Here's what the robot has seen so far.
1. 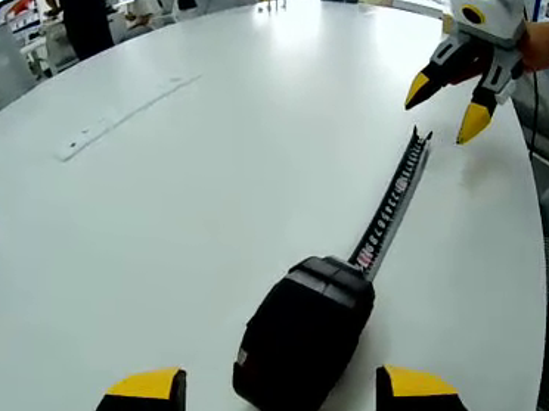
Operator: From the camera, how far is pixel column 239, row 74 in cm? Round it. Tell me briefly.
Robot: 55 centimeters or so.
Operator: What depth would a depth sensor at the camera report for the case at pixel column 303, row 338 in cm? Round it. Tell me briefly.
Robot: 12 centimeters or so.
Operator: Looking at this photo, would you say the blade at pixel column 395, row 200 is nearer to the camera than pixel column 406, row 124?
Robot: Yes
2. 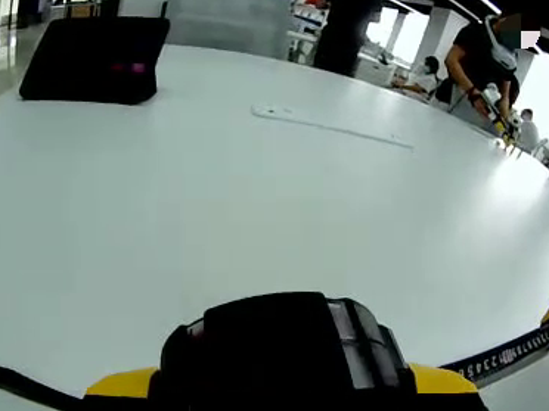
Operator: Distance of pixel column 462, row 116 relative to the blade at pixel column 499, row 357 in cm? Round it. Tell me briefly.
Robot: That's roughly 142 centimeters.
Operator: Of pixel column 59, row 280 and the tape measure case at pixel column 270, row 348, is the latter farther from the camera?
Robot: No
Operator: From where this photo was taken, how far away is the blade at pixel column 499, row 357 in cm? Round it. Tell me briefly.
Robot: Around 17 centimeters.
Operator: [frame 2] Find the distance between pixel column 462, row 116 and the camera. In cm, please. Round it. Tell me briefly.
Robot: 126 centimeters.
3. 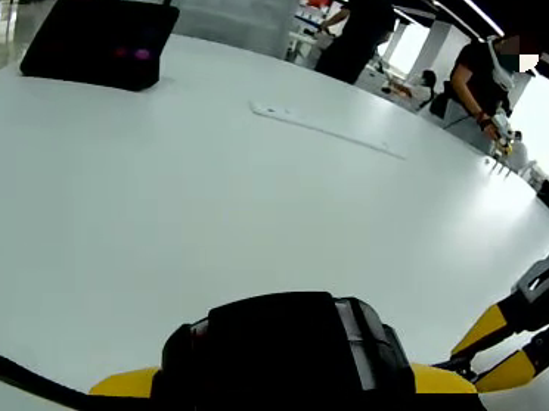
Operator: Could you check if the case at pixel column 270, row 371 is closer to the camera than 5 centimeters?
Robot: No
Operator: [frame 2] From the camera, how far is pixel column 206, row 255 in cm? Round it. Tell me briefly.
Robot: 21 centimeters from the camera.
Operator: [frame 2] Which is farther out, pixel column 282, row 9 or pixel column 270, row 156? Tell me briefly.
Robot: That would be pixel column 282, row 9.
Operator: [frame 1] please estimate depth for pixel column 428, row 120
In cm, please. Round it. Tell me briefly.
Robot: 41 centimeters from the camera.
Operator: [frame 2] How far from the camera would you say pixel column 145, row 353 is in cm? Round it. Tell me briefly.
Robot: Approximately 14 centimeters.
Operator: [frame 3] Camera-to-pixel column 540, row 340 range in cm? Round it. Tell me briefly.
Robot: Close to 14 centimeters.
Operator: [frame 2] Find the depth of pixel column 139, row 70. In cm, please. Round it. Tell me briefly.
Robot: That's 39 centimeters.
